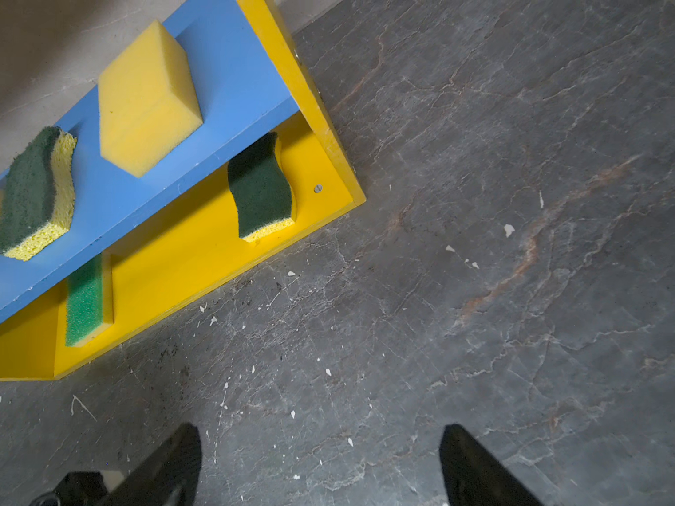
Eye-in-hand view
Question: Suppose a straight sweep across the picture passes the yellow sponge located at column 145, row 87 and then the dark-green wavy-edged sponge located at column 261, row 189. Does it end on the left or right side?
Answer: right

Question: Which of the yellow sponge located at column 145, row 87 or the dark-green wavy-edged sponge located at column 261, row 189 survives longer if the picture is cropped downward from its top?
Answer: the dark-green wavy-edged sponge

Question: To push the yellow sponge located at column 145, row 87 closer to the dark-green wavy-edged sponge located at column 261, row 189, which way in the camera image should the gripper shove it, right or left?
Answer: right

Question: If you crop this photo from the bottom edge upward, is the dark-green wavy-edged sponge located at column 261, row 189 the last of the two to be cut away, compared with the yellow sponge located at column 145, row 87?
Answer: no

